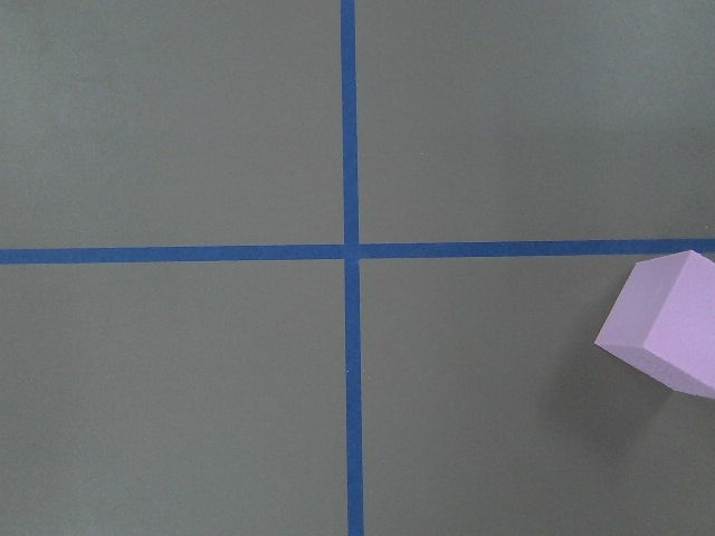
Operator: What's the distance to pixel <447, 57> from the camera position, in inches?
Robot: 14.2 inches.
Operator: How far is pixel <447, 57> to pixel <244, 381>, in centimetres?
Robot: The distance is about 26.0 centimetres.
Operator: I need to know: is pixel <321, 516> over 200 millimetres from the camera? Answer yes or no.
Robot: yes
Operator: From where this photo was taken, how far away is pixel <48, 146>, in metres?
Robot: That's 0.353 metres.
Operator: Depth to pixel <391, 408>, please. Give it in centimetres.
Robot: Close to 33.9 centimetres.
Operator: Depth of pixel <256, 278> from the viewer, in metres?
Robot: 0.346 metres or so.
